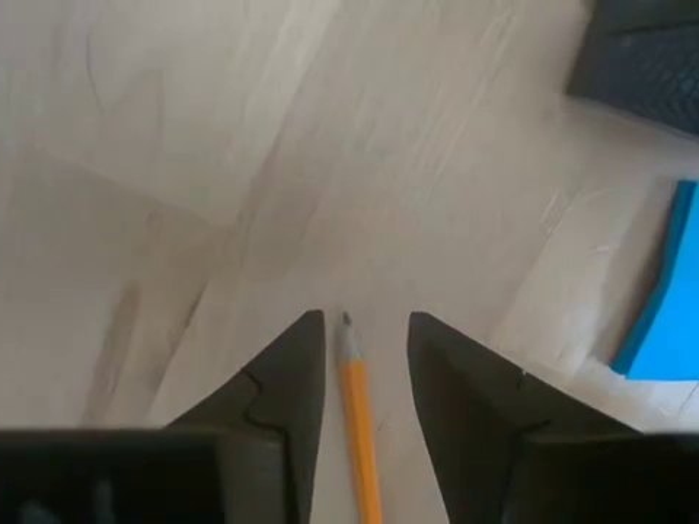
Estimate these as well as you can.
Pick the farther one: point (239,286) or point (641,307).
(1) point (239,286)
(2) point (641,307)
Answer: (2) point (641,307)
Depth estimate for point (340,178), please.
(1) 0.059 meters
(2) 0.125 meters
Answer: (2) 0.125 meters
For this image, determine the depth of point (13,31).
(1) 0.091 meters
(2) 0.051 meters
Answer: (1) 0.091 meters
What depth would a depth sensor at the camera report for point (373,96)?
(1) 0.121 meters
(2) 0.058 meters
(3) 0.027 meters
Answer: (1) 0.121 meters
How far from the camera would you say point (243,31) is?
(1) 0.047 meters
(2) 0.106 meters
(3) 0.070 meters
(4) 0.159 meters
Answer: (2) 0.106 meters
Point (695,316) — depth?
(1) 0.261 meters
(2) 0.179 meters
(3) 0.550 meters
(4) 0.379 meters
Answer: (2) 0.179 meters
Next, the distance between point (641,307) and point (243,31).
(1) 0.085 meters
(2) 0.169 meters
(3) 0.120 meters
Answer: (2) 0.169 meters
